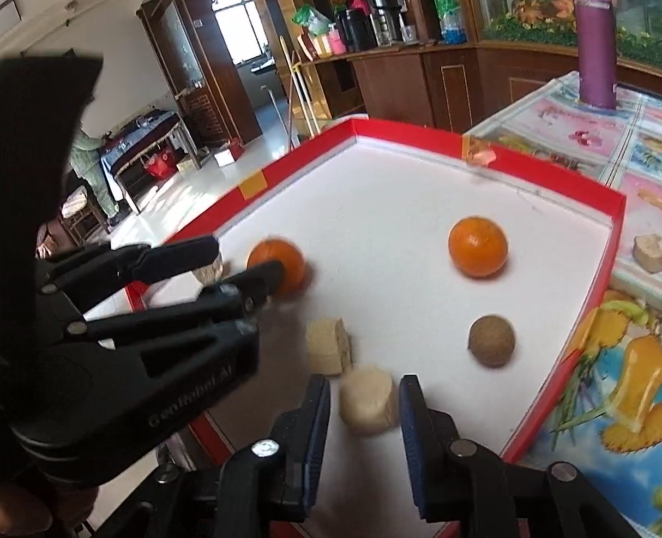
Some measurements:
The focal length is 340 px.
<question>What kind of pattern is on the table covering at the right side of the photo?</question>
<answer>It has a colourful printed pattern with pictures of flowers and yellow, fruit-like shapes.</answer>
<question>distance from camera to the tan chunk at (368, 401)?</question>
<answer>About 0.118 metres.</answer>
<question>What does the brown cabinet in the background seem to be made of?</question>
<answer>Wood</answer>
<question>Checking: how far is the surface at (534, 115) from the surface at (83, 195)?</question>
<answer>Approximately 3.651 metres.</answer>
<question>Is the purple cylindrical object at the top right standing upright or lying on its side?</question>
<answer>It is standing upright.</answer>
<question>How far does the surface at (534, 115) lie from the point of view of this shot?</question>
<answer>It's 0.322 metres away.</answer>
